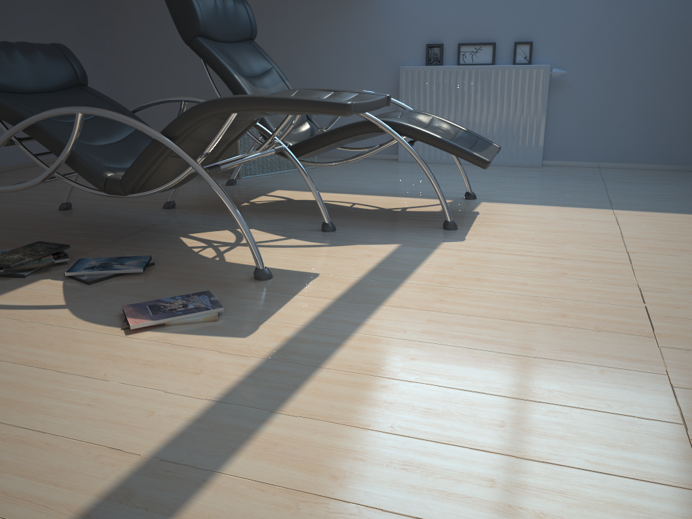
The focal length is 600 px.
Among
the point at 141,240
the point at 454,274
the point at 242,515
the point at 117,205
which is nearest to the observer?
the point at 242,515

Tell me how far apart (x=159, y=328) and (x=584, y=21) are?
411 centimetres

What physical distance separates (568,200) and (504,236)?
1000mm

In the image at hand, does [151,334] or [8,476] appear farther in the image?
[151,334]

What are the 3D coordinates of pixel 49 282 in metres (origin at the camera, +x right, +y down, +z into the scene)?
(-1.19, 0.09, 2.42)

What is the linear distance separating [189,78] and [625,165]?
13.2 ft

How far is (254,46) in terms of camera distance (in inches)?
153

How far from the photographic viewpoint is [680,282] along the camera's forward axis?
233cm

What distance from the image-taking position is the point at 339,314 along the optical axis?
6.80ft

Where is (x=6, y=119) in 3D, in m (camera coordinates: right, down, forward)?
(-1.52, -0.62, 2.68)

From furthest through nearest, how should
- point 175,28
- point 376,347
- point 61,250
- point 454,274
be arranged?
point 175,28
point 61,250
point 454,274
point 376,347

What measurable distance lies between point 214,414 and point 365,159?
4.15m

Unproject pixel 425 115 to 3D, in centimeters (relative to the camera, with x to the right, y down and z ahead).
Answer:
(48, -86, 359)

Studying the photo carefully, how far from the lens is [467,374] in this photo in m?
1.66

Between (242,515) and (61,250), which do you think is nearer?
(242,515)

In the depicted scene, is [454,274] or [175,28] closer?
[454,274]

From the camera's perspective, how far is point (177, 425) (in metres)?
1.45

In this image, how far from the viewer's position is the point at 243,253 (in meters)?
2.77

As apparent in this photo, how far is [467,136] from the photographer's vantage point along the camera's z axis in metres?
3.46

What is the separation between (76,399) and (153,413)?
237 millimetres

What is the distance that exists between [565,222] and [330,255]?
1.36m

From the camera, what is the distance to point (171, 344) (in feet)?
6.13

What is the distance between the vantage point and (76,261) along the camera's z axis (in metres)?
2.58
